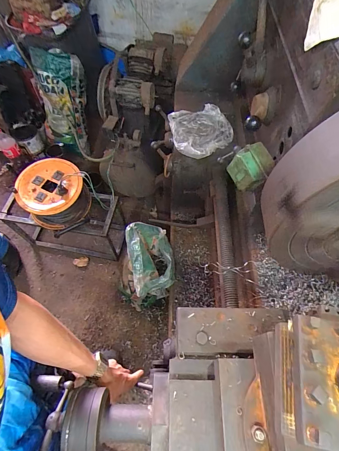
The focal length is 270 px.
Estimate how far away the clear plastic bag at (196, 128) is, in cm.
94.2
